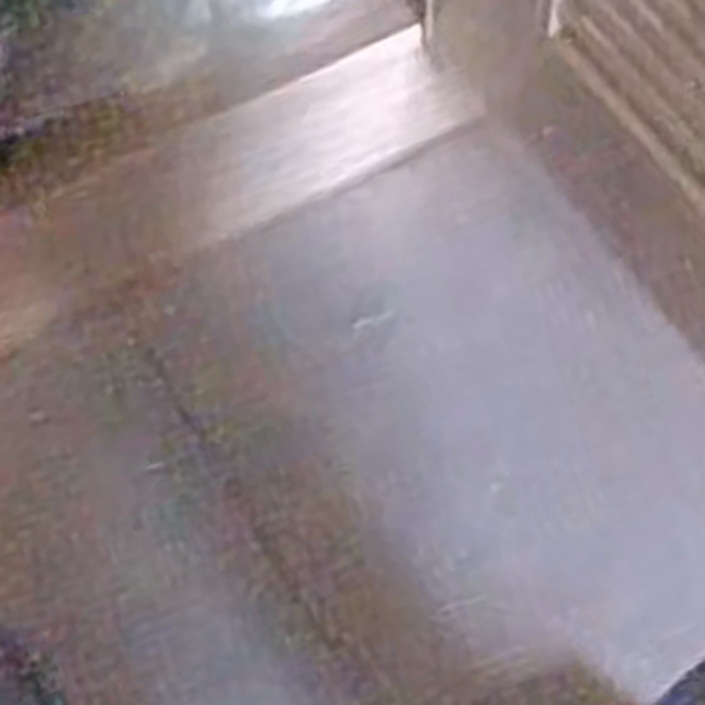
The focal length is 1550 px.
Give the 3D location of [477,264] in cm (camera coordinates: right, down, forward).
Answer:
(7.3, -5.2, 91.4)

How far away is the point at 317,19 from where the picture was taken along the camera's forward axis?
2.914ft

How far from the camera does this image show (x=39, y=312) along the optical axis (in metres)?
0.898

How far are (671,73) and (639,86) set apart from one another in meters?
0.028

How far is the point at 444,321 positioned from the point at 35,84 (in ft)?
0.888

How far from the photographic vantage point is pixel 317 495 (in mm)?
902

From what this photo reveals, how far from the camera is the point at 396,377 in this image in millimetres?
910

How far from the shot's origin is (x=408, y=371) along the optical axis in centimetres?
90.9

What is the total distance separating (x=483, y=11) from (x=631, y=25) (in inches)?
5.79

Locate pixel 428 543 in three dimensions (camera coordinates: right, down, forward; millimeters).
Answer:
(42, 107, 868)

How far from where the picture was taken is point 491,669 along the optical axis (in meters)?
0.828

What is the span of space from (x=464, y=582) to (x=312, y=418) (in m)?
0.139

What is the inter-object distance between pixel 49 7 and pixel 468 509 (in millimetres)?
363

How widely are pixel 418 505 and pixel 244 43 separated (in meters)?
0.281

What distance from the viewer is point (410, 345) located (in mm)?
915

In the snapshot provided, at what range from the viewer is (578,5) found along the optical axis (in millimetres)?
752

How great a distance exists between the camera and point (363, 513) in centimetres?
89.0

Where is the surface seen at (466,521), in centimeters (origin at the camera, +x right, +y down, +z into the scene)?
(6.3, 9.4, 86.4)
